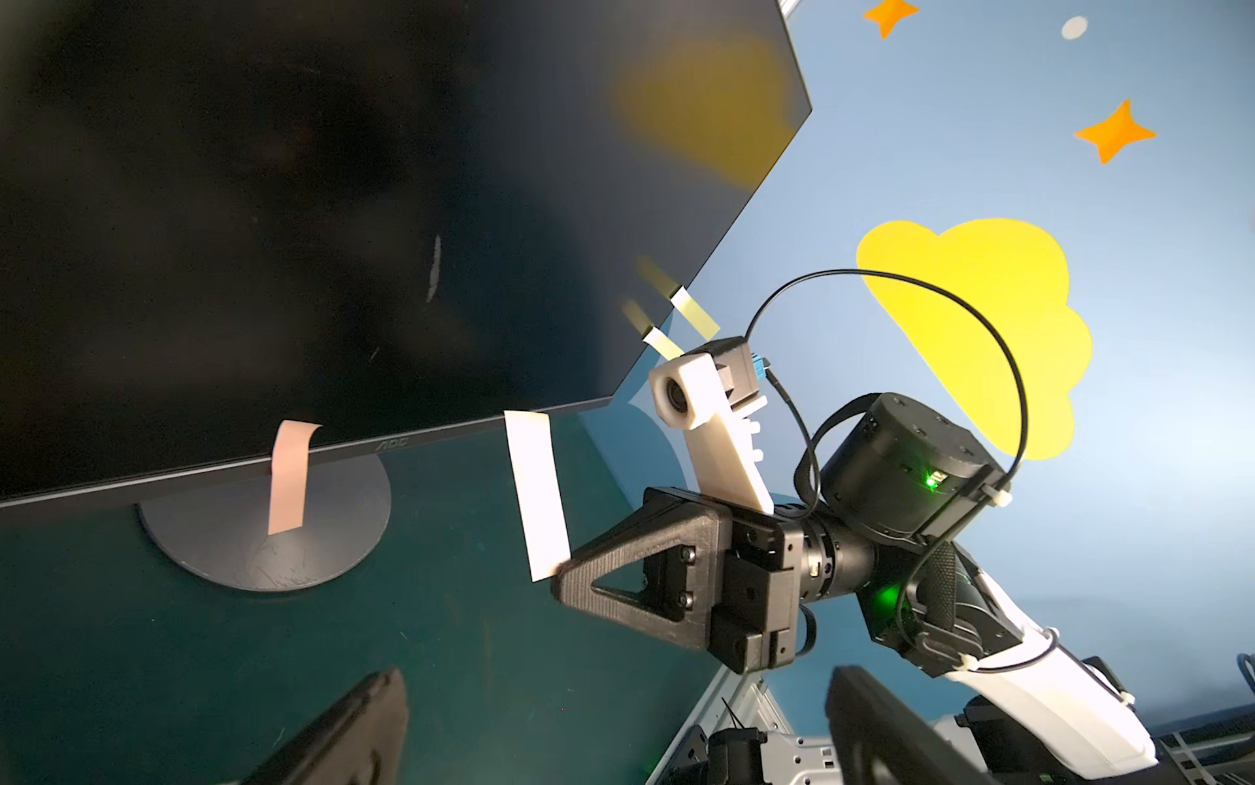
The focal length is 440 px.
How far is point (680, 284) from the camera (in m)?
0.485
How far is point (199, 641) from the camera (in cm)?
33.4
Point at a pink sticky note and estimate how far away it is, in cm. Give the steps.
Pixel: (289, 459)
Edges: (279, 531), (299, 421)
Apparent size = √((299 - 279)² + (531 - 421)²) = 112 px
Real size ≈ 6.8 cm
Distance = focal length · real size / apparent size = 440 · 6.8 / 112 = 26.7 cm
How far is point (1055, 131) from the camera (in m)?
0.509
